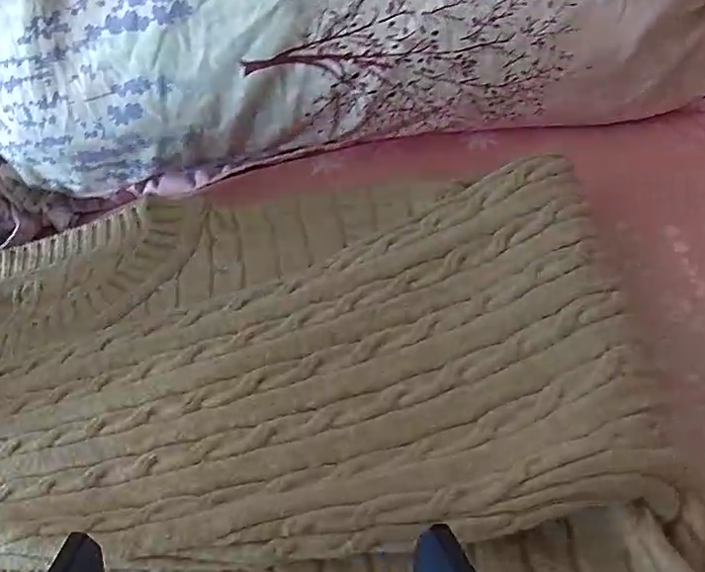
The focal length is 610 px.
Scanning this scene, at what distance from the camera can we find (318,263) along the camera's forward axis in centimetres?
23.6

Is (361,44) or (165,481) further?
(361,44)

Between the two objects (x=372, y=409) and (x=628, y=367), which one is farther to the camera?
(x=372, y=409)

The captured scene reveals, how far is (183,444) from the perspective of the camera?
190 millimetres

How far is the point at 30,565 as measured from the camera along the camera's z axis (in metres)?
0.164

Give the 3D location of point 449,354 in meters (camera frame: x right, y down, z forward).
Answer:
(0.030, 0.021, 0.188)

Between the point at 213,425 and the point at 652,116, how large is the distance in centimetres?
25.7

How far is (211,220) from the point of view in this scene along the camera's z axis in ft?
0.893

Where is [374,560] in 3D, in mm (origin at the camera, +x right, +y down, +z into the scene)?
(7, 71, 149)

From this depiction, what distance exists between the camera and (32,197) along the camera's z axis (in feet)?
1.005

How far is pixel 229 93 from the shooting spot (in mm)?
255

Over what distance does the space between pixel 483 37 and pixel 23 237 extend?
25.8 centimetres

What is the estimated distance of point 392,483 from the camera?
0.161 m

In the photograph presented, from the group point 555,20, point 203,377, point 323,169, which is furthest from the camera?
point 323,169

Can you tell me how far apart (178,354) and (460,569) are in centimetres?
15.4

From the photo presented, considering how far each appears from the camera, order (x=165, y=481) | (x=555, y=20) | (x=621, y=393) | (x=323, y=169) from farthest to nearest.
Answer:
(x=323, y=169) > (x=555, y=20) > (x=165, y=481) > (x=621, y=393)

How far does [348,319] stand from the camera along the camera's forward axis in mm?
210

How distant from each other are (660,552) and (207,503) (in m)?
0.128

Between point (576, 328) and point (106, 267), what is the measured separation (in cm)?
21.1

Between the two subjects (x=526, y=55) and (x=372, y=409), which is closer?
(x=372, y=409)

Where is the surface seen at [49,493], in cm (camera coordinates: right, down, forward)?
(-10.5, 7.1, 18.5)

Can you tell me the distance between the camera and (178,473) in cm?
18.1

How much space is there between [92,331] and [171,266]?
0.045 meters
